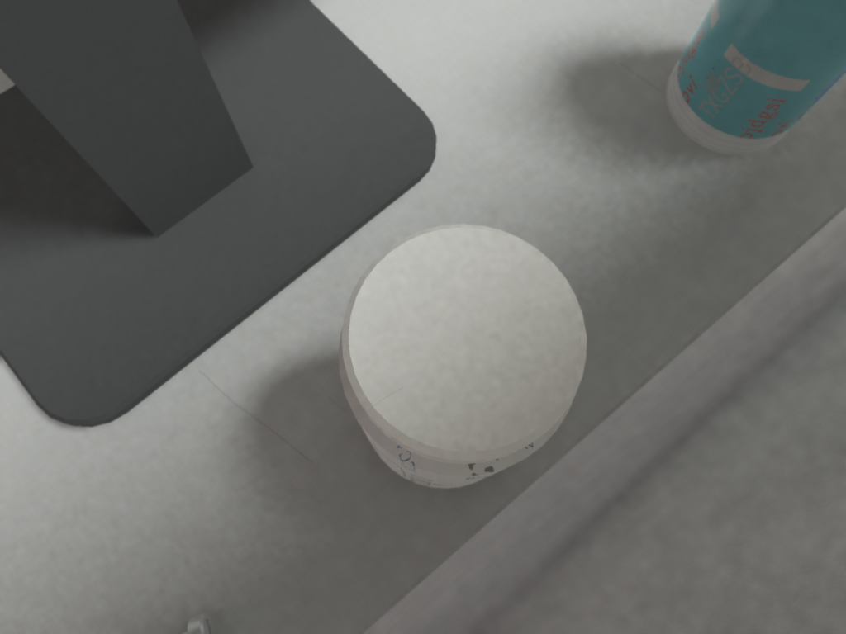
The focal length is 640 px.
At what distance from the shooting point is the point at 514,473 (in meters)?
0.27

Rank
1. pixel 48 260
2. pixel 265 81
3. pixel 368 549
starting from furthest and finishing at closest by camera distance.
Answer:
pixel 265 81
pixel 48 260
pixel 368 549

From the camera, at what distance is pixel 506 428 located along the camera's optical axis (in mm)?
159

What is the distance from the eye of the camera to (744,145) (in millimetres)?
313

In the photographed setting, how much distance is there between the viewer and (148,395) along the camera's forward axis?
278mm

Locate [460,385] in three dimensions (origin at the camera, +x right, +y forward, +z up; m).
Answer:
(0.010, 0.162, -0.017)

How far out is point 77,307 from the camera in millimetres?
282

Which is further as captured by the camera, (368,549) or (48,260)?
(48,260)

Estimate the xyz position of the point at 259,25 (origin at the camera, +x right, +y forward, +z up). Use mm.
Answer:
(-84, 327, 150)

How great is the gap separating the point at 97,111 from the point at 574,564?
0.24 metres

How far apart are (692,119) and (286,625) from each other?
0.968 feet

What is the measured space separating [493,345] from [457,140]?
18.3 cm

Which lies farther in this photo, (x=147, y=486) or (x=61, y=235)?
(x=61, y=235)

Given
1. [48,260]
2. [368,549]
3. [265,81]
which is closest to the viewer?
[368,549]

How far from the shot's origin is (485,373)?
0.535ft

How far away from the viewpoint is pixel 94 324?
0.28 m

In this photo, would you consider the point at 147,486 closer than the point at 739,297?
Yes

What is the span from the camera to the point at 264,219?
296 millimetres

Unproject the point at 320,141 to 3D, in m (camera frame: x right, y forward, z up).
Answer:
(-0.050, 0.308, 0.085)

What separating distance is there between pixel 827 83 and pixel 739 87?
3.4cm

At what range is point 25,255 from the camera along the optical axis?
288 millimetres

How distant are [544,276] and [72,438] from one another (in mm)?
220

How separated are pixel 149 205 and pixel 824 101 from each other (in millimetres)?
336
